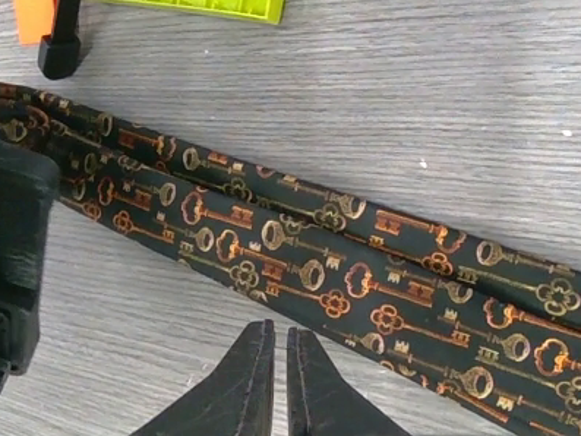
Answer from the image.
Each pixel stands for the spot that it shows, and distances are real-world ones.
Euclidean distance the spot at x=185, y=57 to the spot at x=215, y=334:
112 millimeters
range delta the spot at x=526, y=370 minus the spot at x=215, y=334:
-63 millimeters
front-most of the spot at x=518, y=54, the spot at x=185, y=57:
the spot at x=518, y=54
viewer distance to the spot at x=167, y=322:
268 millimeters
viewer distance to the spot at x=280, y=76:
239 millimeters
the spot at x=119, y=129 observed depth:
269 millimeters
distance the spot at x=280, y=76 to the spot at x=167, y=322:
112 millimeters
